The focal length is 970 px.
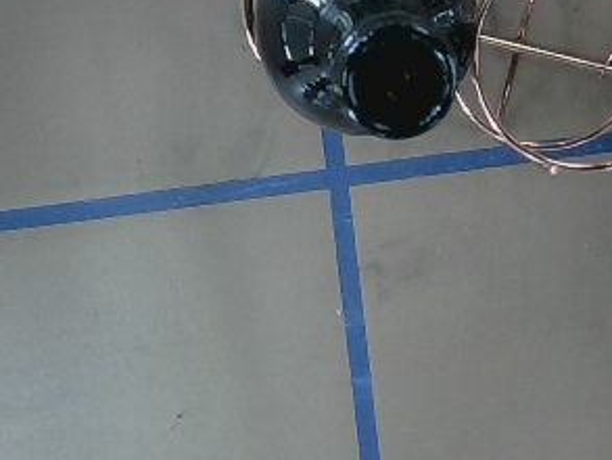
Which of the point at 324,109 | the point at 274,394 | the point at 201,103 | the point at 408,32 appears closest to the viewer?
the point at 408,32

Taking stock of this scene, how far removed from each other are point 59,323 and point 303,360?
0.121m

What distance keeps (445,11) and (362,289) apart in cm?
21.3

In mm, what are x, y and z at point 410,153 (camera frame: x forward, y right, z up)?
(466, 50, 37)

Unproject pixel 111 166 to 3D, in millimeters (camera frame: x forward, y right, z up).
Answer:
(465, -93, 31)

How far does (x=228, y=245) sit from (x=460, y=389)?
13.6 centimetres

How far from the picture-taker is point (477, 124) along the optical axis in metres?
0.418

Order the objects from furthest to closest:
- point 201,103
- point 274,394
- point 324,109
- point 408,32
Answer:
point 274,394
point 201,103
point 324,109
point 408,32

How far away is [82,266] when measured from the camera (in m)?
0.475

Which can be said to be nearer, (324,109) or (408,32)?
(408,32)

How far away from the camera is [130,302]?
0.479m

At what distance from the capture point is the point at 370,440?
49.6cm

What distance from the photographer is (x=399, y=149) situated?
1.528 ft

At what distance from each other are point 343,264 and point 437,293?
0.159 feet

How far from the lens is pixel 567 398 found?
19.45 inches

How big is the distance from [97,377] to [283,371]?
3.62 inches

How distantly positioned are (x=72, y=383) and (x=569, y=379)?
246mm

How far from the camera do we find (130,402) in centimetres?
49.0

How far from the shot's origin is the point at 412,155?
18.37 inches

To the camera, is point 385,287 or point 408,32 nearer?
point 408,32

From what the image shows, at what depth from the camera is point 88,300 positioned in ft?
1.571

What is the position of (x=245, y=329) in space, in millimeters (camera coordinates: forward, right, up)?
(483, -30, -48)

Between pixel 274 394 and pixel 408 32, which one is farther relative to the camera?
pixel 274 394
